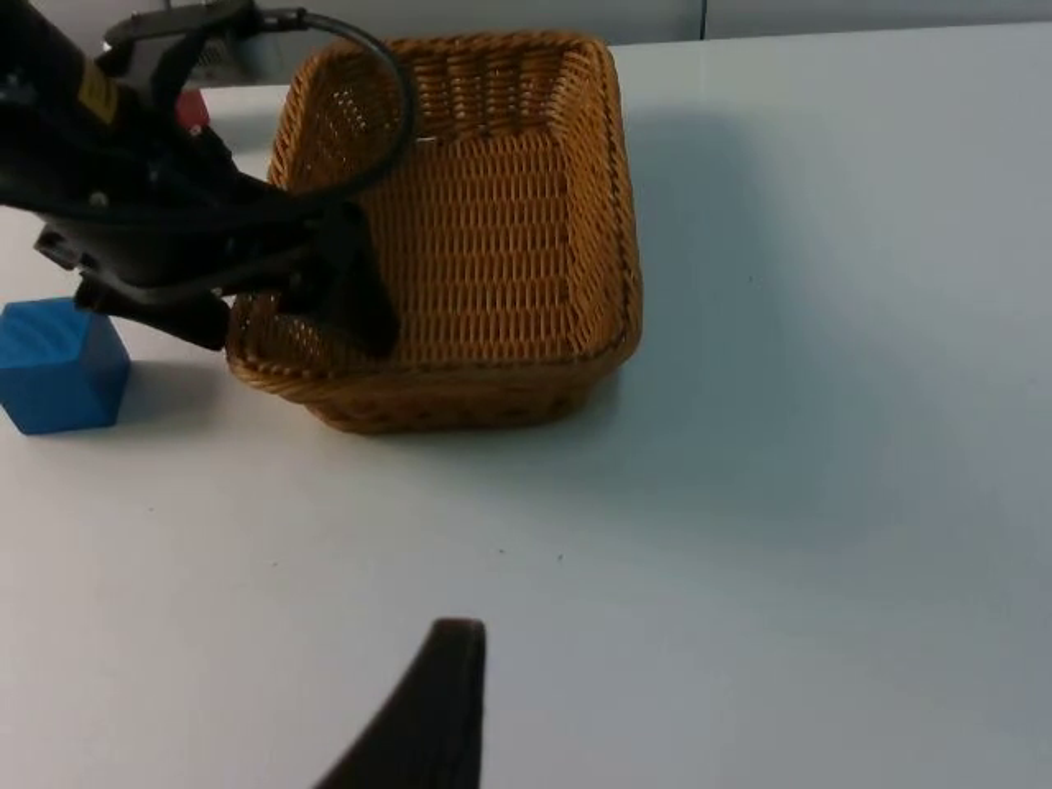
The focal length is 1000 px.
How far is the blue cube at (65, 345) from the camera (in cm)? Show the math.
Actual span ~ 7.0 cm
Opposite edges: (65, 298), (65, 431)
Apparent span = 431 - 298 = 133 px
Depth = focal length * actual span / apparent span = 1000 * 7.0 / 133 = 52.6 cm
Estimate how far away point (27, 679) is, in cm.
44.2
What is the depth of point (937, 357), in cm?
52.8
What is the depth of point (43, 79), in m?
0.320
